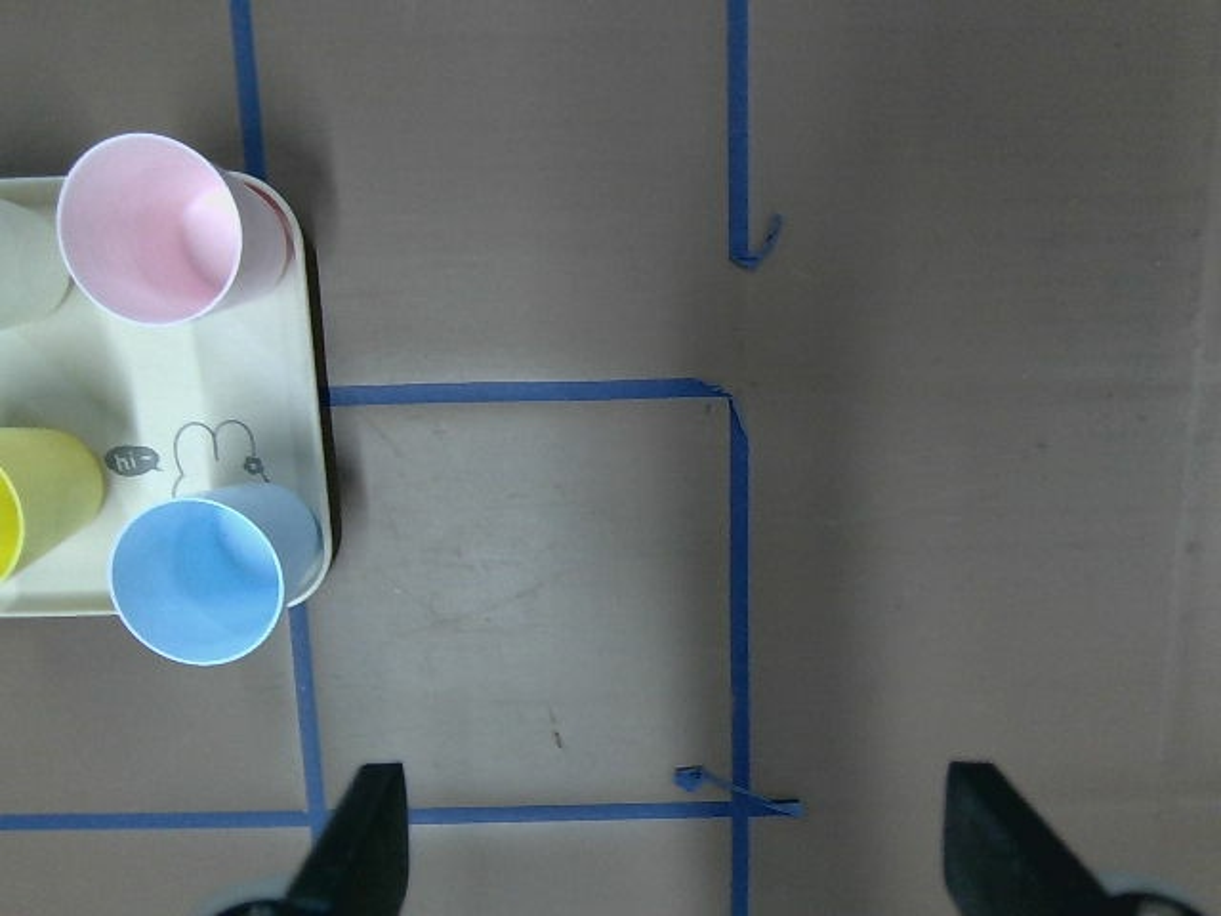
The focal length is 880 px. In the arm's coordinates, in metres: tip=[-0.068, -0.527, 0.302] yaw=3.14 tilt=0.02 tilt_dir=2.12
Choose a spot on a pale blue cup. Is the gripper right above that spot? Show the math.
Pale blue cup: pixel (210, 563)
Going straight down, the gripper lands at: (636, 492)
Error right in the image ≈ -0.221 m
Error up in the image ≈ -0.028 m
Image right, in the arm's axes = (cos(yaw), sin(yaw)) = (cos(3.14), sin(3.14)) = (-1.000, 0.002)
Image up, in the arm's axes = (-sin(yaw), cos(yaw)) = (-0.002, -1.000)
Move = error right × image right + error up × image up = -0.221 × (-1.000, 0.002) + (-0.028) × (-0.002, -1.000) = (0.221, 0.028) m
Target = tip + move = (-0.068, -0.527) + (0.221, 0.028) = (0.153, -0.499) m
Length of the move = √(0.221² + 0.028²) = 0.223 m
Lined up (within 0.02 m)? 0.223 ≥ 0.02, so no
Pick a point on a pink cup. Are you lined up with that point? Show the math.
Pink cup: pixel (166, 239)
Going straight down, the gripper lands at: (636, 492)
Error right in the image ≈ -0.229 m
Error up in the image ≈ 0.136 m
Image right, in the arm's axes = (cos(yaw), sin(yaw)) = (cos(3.14), sin(3.14)) = (-1.000, 0.002)
Image up, in the arm's axes = (-sin(yaw), cos(yaw)) = (-0.002, -1.000)
Move = error right × image right + error up × image up = -0.229 × (-1.000, 0.002) + 0.136 × (-0.002, -1.000) = (0.229, -0.136) m
Target = tip + move = (-0.068, -0.527) + (0.229, -0.136) = (0.161, -0.663) m
Length of the move = √(0.229² + (-0.136)²) = 0.266 m
Lined up (within 0.02 m)? 0.266 ≥ 0.02, so no
